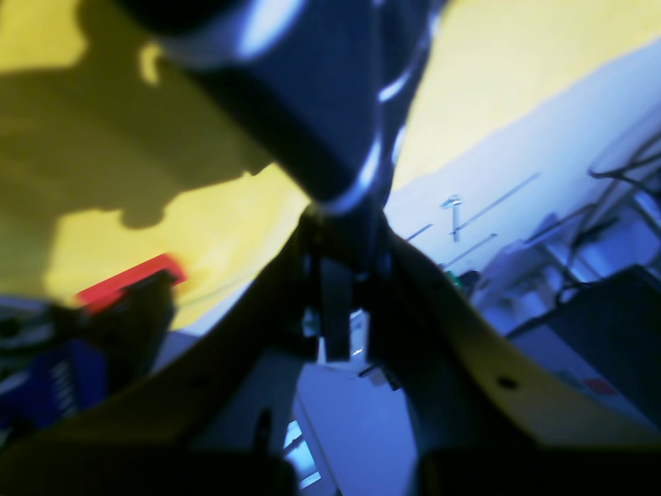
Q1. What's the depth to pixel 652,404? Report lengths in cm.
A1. 65.5

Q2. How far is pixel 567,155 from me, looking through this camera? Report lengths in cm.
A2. 41.6

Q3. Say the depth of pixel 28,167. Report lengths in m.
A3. 0.145

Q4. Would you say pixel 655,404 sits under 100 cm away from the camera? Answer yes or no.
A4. yes

